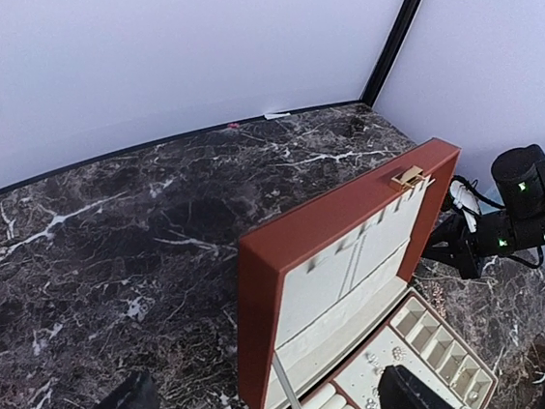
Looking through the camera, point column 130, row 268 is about 347 mm away.
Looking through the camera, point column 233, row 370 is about 299 mm away.
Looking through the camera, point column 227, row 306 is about 348 mm away.
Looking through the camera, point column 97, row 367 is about 260 mm away.
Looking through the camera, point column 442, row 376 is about 284 mm away.
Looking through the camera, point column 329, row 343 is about 282 mm away.
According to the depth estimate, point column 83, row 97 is 395 mm from the camera.
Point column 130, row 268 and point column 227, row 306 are 118 mm apart.
